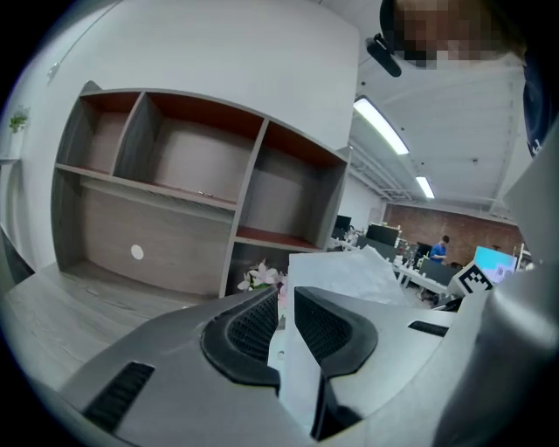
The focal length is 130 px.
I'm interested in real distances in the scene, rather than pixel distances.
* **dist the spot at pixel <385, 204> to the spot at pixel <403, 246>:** 121.6in
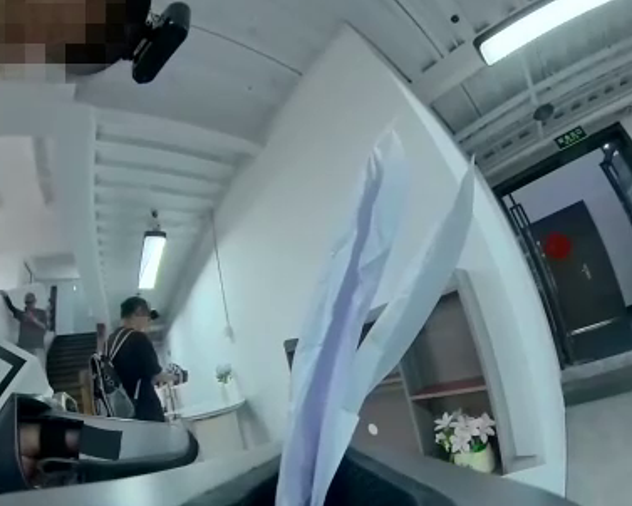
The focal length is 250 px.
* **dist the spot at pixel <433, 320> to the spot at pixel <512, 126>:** 97.8in
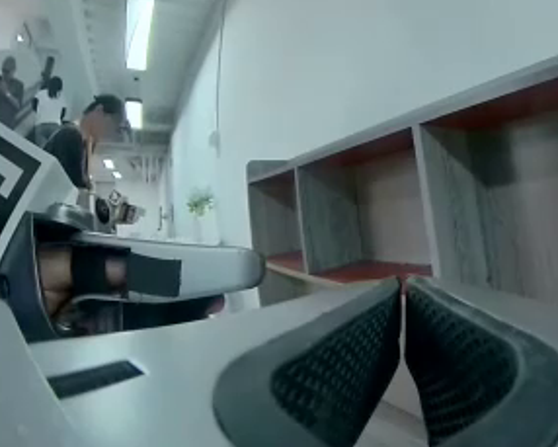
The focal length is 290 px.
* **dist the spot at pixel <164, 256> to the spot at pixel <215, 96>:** 73.8in
